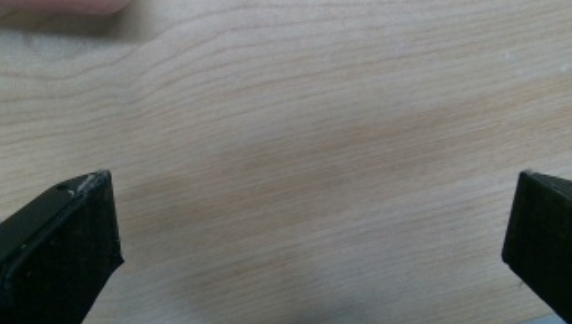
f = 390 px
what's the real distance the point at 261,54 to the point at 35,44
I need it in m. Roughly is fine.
Estimated: 0.06 m.

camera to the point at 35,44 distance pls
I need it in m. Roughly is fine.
0.10 m, roughly.

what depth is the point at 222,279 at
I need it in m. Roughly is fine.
Estimated at 0.12 m.

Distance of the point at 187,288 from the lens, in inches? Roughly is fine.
Approximately 5 in.

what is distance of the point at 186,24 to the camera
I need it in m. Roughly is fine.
0.11 m from the camera.

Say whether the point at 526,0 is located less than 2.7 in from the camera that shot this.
No

